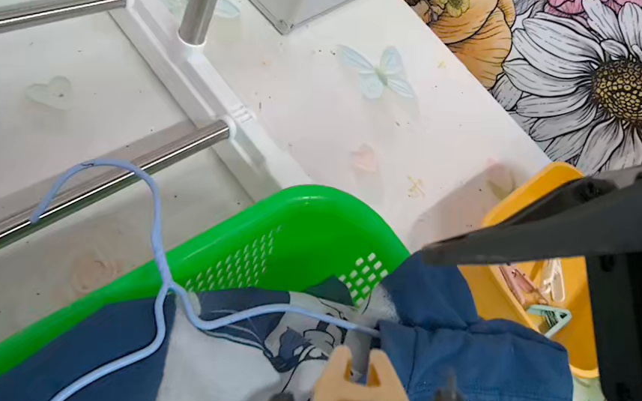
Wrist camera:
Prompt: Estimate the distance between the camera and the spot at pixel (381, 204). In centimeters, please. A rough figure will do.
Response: 53

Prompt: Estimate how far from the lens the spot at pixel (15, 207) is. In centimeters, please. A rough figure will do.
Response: 39

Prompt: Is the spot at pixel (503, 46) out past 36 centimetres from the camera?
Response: Yes

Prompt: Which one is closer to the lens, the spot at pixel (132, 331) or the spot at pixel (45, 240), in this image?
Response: spot at pixel (132, 331)

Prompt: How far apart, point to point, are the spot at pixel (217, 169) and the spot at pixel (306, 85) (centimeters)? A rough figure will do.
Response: 16

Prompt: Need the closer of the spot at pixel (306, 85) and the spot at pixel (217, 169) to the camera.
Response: spot at pixel (217, 169)

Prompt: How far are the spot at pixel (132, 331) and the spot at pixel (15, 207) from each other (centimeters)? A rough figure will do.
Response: 19

